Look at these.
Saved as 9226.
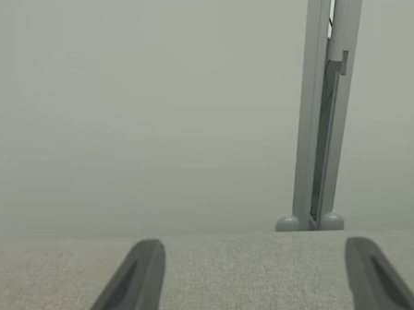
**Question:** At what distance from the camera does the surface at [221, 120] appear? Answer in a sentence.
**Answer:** I'd say 27.5 in.

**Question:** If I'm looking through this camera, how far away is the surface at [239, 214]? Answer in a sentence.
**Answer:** It's about 29.7 in away.

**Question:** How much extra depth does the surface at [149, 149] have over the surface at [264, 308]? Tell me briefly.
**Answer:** 15.6 in behind.

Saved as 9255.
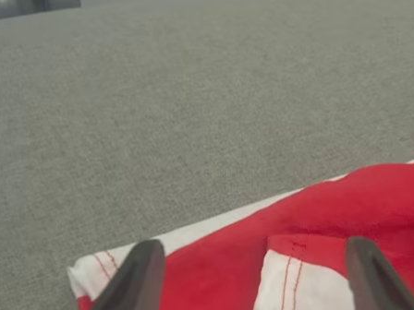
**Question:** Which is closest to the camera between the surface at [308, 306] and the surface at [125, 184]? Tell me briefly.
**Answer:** Looks like the surface at [308, 306].

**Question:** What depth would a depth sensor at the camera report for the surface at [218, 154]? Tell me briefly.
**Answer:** Maybe 10.1 in.

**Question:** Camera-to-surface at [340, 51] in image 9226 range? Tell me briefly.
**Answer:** 26.3 in or so.

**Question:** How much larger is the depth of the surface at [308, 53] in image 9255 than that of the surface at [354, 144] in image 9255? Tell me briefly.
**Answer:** Estimated 2.8 in.

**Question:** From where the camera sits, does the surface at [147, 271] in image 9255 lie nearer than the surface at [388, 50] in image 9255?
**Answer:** Yes.

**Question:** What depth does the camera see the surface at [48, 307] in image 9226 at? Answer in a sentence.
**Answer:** The depth is 13.5 in.

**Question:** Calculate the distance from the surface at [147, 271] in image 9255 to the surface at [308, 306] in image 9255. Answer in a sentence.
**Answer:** They're about 4.0 in apart.

